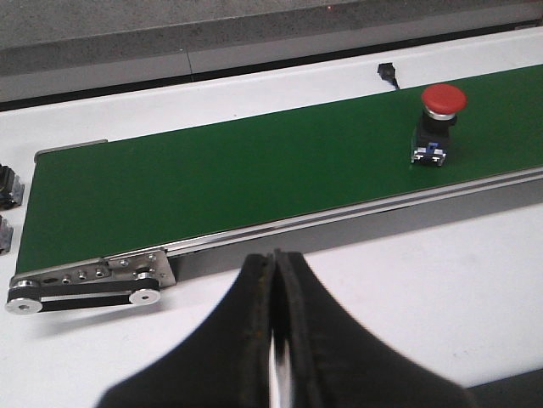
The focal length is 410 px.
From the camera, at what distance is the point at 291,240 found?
1.494 ft

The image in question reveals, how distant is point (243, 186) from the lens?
0.416 metres

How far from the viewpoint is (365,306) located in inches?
15.92

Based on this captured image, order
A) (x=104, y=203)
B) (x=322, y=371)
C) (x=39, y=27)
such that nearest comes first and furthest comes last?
(x=322, y=371) < (x=104, y=203) < (x=39, y=27)

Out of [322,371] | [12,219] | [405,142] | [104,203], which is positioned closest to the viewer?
[322,371]

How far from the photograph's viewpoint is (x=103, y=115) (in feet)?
1.955

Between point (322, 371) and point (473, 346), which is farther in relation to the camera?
point (473, 346)

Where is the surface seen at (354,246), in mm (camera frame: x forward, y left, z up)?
(448, -88, -66)

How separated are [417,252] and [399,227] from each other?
35mm

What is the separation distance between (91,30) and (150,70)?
0.306ft

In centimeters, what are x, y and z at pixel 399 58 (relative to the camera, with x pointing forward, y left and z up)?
(65.9, -20.0, 20.0)

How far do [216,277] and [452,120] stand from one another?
0.907ft

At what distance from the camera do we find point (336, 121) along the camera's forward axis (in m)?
0.474

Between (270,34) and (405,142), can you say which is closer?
(405,142)

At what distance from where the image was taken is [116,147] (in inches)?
18.01

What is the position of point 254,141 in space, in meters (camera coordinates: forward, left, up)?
(0.458, 0.019, 0.048)

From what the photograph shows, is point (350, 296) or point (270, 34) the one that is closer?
point (350, 296)

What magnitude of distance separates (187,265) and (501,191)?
36.8 centimetres

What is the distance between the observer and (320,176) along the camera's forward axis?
42.2 centimetres

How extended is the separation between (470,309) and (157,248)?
29.9 centimetres

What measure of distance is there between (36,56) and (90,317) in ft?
1.189

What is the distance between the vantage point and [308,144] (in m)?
0.452

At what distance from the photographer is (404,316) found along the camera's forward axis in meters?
0.397
